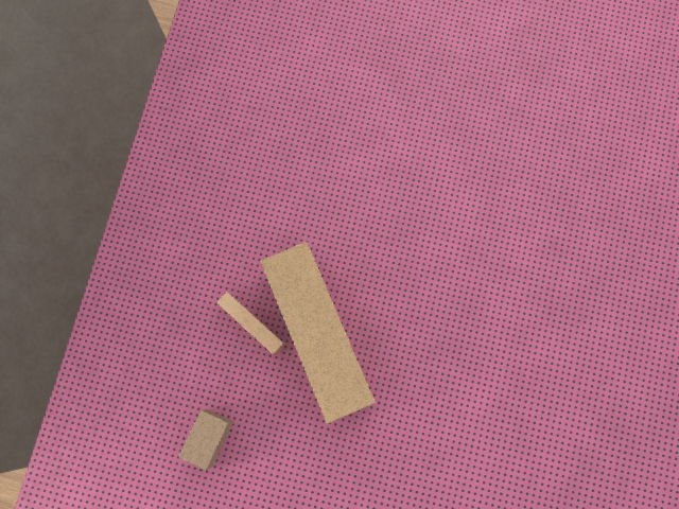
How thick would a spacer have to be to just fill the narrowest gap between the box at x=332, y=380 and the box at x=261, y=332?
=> About 14 mm.
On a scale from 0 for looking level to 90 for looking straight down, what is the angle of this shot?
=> About 79 deg.
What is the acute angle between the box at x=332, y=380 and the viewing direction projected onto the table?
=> About 24 deg.
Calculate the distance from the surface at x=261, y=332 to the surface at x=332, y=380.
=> About 135 mm.
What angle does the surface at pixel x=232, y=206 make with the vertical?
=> About 90 deg.
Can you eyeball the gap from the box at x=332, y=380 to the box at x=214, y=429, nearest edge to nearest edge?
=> About 125 mm.
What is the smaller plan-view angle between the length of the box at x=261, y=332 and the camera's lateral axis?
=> About 42 deg.
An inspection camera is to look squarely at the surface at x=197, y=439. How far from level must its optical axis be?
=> About 90 deg.
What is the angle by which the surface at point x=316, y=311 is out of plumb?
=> About 90 deg.
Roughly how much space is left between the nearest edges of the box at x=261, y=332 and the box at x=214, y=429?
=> About 111 mm.
